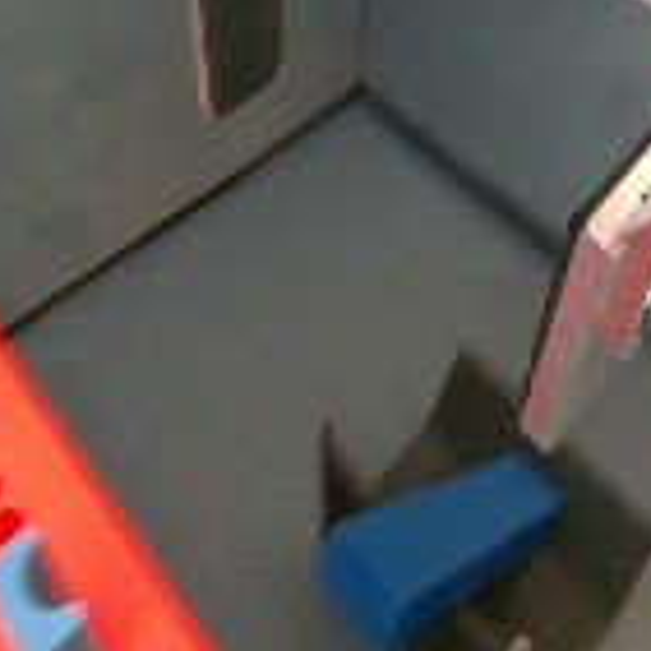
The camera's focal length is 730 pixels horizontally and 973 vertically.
Tell me the distance between the point at column 140, row 505 and the point at column 560, row 454. In m, please. Digits only. 0.216
Tell me the distance between the point at column 343, row 136 and the point at column 279, row 163. In m, please. Digits only. 0.054
Tell me the distance between the point at column 487, row 348 and the point at column 20, row 413. In m, please. Digits only. 0.261
Compute the depth of the point at column 140, row 505 in camera coordinates. In m, please. Digits only. 0.378
